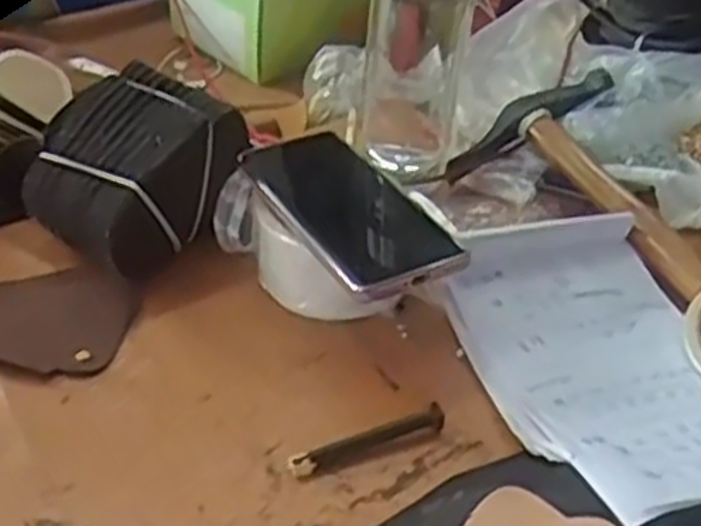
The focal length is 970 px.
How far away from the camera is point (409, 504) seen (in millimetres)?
479

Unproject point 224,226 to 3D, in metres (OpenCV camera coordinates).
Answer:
(-0.082, -0.023, 0.627)

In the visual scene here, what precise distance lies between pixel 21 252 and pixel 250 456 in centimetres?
24.5

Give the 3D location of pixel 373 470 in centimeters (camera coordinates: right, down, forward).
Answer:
(1.2, 10.7, 50.1)

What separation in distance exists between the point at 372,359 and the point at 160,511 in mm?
154

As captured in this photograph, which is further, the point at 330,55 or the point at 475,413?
the point at 330,55

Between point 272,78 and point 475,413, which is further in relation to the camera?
point 272,78

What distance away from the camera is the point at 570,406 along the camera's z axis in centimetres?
52.7

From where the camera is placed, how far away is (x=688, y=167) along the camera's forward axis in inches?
28.34

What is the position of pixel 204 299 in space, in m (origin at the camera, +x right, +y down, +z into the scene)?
(-0.093, 0.023, 0.616)

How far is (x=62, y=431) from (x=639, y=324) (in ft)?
1.111

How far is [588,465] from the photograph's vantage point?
1.564ft

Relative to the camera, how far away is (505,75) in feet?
2.602

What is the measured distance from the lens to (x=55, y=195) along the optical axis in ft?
2.032

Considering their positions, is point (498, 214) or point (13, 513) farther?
point (498, 214)

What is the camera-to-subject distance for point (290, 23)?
0.876 meters

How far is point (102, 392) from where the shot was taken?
54.7 cm

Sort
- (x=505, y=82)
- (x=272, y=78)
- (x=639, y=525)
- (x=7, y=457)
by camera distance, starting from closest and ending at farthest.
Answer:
(x=639, y=525)
(x=7, y=457)
(x=505, y=82)
(x=272, y=78)

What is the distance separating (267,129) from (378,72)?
0.207 m

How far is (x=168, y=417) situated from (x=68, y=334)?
0.318 feet

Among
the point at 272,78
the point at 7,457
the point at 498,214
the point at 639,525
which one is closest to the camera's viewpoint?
the point at 639,525

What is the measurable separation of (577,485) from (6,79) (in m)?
0.575

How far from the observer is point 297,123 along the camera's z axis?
85.1 centimetres
